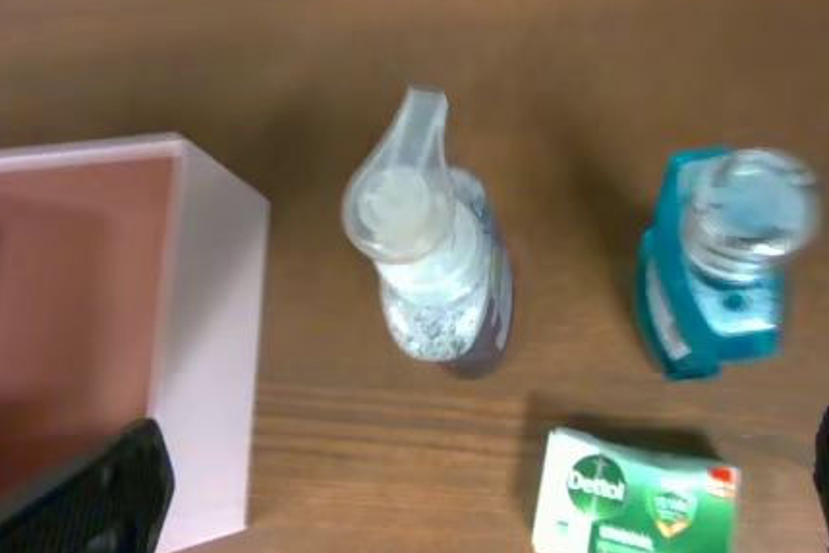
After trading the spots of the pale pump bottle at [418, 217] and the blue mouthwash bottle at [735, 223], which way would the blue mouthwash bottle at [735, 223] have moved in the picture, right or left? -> left
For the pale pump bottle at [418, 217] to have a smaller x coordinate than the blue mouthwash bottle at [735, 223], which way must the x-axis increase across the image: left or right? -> right
